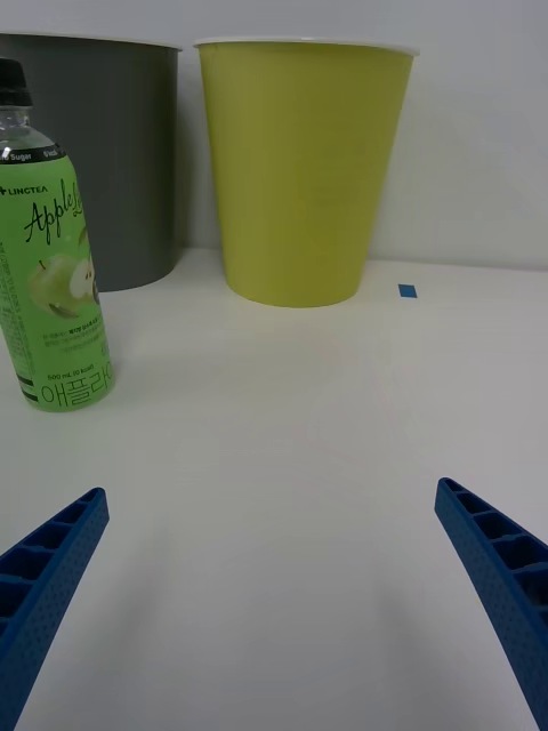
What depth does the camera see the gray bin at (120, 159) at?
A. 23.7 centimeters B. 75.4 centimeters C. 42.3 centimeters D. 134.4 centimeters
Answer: C.
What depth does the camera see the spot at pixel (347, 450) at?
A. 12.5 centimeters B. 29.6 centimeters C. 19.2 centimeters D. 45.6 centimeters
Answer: B.
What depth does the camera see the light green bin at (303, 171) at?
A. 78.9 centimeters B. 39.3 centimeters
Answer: B.
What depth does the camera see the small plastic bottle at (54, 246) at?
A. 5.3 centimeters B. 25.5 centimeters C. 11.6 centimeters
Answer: B.
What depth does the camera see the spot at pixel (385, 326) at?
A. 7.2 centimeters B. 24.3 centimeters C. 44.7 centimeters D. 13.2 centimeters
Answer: C.
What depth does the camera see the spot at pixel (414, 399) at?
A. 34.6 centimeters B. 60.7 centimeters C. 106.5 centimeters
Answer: A.
